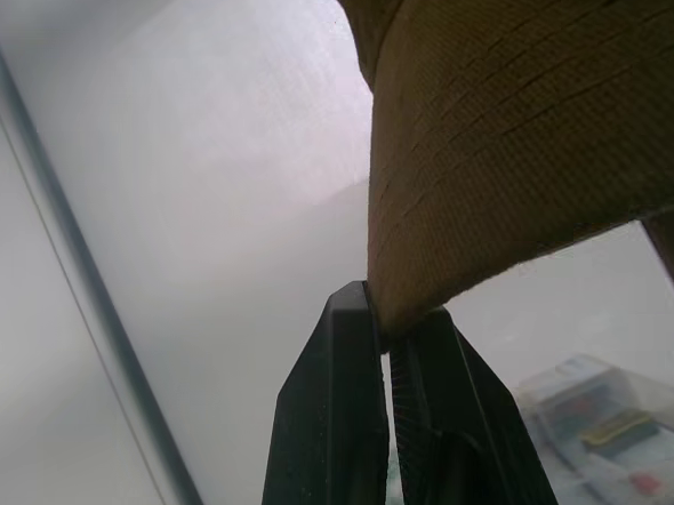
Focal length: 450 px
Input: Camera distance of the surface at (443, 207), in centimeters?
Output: approx. 6.8 cm
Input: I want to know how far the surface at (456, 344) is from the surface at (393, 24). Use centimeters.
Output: approx. 6.7 cm
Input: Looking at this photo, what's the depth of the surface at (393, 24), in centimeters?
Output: approx. 9.5 cm
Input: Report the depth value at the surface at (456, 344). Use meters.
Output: approx. 0.072 m
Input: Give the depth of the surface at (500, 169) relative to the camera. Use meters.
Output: approx. 0.062 m
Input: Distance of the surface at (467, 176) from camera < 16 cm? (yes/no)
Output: yes
